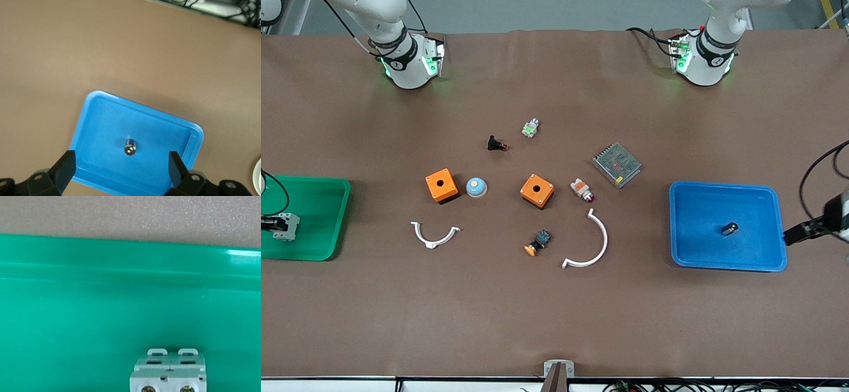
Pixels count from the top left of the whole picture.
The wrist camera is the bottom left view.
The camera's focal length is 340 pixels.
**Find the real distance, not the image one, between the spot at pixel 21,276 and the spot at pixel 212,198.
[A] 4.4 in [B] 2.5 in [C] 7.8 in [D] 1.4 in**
A

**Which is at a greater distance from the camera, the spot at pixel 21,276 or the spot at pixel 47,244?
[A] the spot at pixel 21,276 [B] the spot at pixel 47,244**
A

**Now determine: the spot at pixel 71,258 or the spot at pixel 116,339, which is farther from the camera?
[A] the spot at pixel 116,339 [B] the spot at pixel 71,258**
A

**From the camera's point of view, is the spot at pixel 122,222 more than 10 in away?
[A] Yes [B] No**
B

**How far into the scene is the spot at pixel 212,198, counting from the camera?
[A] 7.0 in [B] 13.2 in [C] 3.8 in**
A

